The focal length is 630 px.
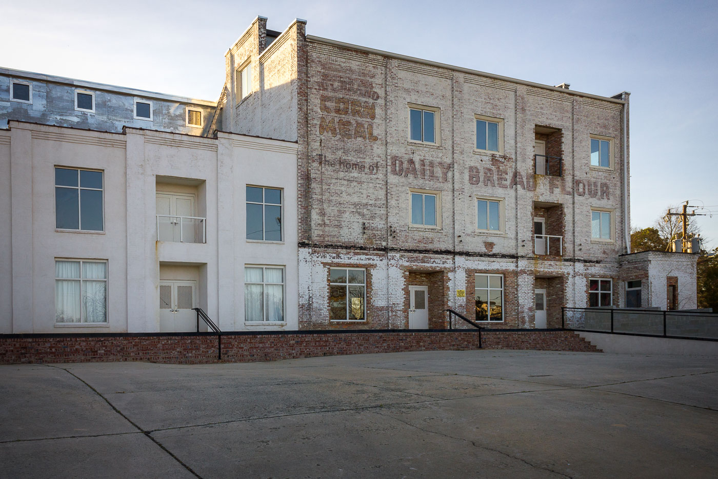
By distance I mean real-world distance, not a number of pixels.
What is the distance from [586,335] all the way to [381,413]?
1972 centimetres

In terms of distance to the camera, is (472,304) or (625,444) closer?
(625,444)

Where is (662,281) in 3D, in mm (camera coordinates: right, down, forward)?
(13917, 1926, 28672)

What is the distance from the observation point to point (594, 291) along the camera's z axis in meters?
28.9

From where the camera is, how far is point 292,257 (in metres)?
22.3

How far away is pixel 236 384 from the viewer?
32.5 ft

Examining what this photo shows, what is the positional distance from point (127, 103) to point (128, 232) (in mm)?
13919

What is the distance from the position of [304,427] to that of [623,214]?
88.3 feet

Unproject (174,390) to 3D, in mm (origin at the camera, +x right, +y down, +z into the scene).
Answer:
(-2690, 2200, 9133)

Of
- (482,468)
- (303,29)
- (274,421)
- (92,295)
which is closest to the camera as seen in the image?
(482,468)

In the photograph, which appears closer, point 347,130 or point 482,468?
point 482,468

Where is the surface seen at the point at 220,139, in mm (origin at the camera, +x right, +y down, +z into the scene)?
(-4761, -3427, 21562)

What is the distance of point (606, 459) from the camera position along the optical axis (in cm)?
608

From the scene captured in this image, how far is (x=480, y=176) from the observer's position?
26531 millimetres

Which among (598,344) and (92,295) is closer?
(92,295)

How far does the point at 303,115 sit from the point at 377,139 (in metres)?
3.11

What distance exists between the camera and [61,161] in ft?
63.1

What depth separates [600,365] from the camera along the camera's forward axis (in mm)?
14039

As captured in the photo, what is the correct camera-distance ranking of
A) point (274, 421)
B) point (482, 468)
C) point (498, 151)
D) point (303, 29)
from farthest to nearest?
point (498, 151) → point (303, 29) → point (274, 421) → point (482, 468)

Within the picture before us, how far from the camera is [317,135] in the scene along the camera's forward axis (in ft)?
75.9

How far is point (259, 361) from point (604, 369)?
9822 millimetres

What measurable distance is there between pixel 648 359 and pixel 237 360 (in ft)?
36.8

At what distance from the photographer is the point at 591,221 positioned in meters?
29.3
